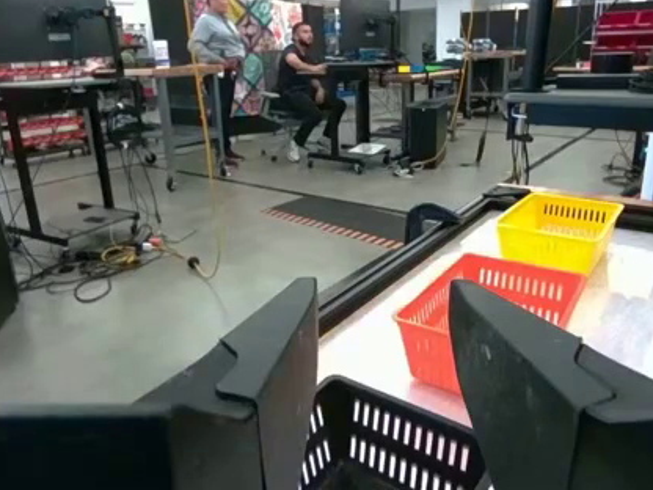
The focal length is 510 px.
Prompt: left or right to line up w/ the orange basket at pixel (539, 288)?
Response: Right

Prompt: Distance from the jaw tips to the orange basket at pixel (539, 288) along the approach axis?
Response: 307 mm

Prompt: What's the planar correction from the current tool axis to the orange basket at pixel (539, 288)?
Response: Right 168 mm, then down 162 mm

